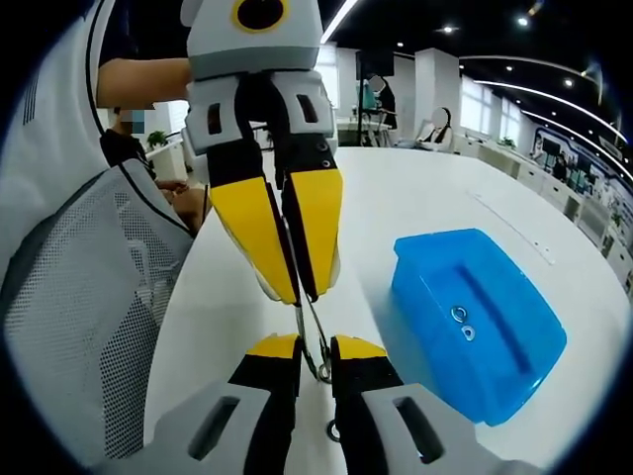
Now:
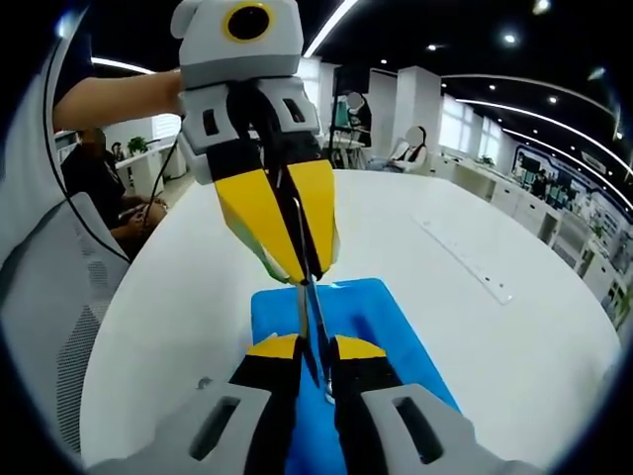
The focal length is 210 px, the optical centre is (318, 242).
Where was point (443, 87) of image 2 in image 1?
[461, 69]
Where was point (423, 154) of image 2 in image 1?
[449, 135]
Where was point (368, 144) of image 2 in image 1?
[394, 127]
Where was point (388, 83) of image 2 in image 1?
[407, 66]
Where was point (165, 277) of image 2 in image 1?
hidden
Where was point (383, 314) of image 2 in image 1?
[486, 259]
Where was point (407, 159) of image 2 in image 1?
[434, 140]
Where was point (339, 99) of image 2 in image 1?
[365, 82]
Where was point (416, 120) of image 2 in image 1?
[437, 102]
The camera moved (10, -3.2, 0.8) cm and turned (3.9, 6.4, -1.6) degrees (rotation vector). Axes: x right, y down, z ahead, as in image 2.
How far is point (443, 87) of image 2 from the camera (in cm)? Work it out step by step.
Match in image 1: (461, 69)
Lens distortion: too large to triangulate
Depth by eye: about 339.8 cm
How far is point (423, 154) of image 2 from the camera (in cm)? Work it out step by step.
Match in image 1: (449, 135)
Lens distortion: too large to triangulate
Depth by eye: about 213.2 cm
